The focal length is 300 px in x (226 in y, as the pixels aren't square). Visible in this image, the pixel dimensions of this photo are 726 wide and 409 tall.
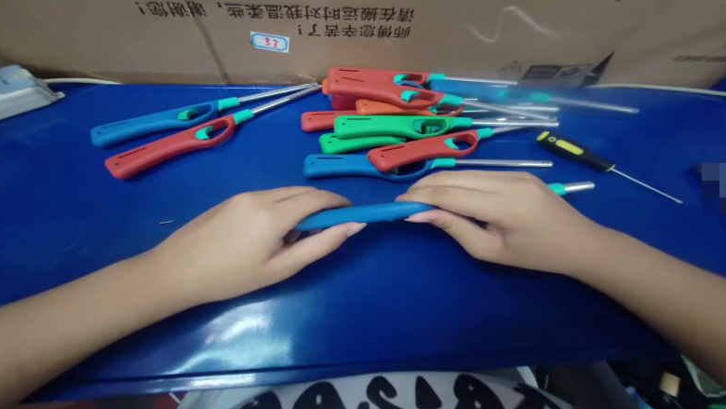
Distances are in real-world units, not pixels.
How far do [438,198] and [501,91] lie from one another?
0.921ft

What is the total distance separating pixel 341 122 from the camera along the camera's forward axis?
0.303m

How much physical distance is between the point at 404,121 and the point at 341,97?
0.303 feet

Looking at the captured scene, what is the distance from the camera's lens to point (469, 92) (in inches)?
14.12

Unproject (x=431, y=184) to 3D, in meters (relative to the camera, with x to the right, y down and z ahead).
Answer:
(0.049, -0.019, 0.215)

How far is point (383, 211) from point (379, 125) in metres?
0.142

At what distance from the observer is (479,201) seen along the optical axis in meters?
0.191

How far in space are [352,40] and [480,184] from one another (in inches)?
10.63

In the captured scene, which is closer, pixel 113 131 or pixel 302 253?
pixel 302 253

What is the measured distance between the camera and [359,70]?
0.346 meters

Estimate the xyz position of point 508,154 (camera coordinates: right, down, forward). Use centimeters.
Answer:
(16.2, -7.3, 32.5)

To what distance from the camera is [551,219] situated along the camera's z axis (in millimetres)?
191

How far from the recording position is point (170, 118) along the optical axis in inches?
12.37

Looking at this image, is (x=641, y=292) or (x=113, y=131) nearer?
(x=641, y=292)

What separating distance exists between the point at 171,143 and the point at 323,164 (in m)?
0.162

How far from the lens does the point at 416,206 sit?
0.222 meters

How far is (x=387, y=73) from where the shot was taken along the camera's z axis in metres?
0.352

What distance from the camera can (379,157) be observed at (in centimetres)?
28.0

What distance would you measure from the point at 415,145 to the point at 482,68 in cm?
20.4

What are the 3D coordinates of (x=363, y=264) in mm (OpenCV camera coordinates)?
(0, 59, 248)
